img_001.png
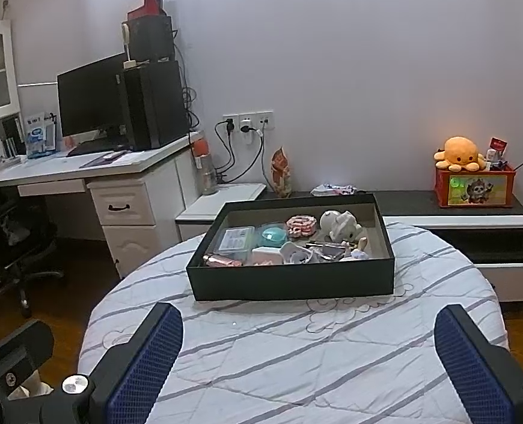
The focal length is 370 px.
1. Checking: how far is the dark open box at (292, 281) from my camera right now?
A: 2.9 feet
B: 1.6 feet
B
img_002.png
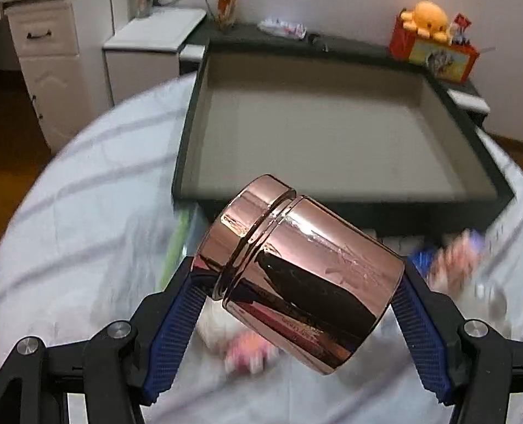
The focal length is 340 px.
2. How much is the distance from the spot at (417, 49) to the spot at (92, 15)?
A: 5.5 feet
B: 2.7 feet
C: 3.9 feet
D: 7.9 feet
C
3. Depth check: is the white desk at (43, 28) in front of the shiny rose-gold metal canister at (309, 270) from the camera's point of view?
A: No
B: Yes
A
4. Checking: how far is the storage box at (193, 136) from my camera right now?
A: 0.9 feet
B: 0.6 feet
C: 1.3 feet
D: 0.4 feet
A
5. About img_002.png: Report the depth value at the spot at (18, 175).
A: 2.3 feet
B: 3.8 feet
B
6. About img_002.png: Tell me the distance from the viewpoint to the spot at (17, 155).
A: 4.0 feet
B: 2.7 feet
A
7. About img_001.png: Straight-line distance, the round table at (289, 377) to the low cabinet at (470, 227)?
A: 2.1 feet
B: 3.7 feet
B
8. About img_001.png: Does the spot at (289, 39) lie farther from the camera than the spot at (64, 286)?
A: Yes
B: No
B
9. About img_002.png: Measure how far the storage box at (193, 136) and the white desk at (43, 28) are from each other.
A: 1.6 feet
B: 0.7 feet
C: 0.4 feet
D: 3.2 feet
D
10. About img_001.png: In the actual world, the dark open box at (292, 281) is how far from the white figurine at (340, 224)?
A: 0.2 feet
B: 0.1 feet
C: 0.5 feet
C
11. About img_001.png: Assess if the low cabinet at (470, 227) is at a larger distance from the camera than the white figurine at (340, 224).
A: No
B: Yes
B
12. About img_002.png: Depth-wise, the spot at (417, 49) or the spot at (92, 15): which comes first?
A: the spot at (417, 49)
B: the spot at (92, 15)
B
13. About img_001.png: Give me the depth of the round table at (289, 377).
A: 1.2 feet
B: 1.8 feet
A
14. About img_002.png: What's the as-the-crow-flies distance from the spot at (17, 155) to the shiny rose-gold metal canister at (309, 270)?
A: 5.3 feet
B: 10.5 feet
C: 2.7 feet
A
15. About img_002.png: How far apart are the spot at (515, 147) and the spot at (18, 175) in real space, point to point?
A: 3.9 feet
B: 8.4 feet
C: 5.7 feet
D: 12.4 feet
B
